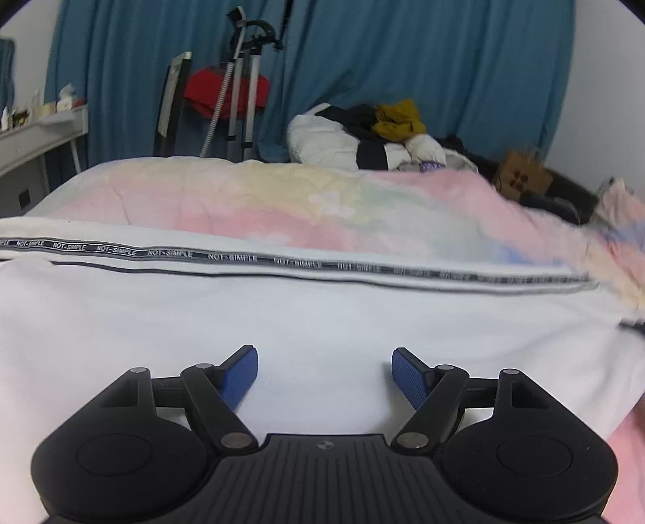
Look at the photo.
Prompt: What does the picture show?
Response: A black gripper faces a white cloth with a dark lettered band spread on a bed, with clothes piled up and blue curtains behind.

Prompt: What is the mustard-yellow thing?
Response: It's a crumpled piece of cloth on top of a pile of clothes.

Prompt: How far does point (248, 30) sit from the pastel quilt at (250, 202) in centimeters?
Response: approx. 113.8 cm

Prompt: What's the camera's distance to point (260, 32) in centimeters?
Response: approx. 95.1 cm

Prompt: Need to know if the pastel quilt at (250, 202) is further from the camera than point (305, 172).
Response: no

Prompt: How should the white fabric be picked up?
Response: Pinch a fold or edge and lift gently.

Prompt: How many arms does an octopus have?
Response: An octopus has eight arms.

